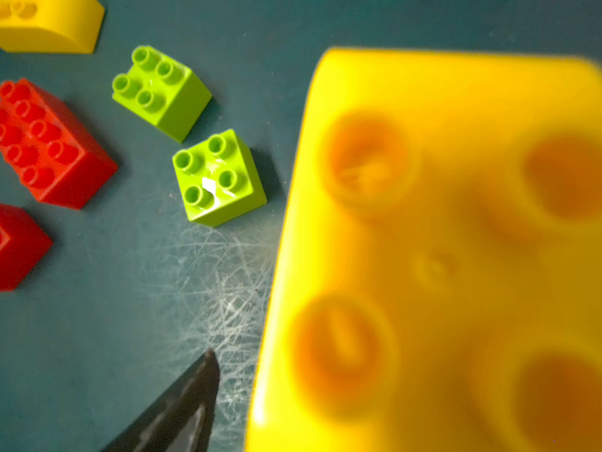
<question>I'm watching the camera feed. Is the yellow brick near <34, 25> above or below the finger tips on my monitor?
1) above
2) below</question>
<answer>1</answer>
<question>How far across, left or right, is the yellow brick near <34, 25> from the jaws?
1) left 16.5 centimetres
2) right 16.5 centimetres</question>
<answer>1</answer>
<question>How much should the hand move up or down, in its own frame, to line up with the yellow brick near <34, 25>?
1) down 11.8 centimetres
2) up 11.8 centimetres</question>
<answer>2</answer>
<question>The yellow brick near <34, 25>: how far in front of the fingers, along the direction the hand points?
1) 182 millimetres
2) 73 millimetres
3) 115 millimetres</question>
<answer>3</answer>
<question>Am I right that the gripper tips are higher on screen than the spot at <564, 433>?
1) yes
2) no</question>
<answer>1</answer>
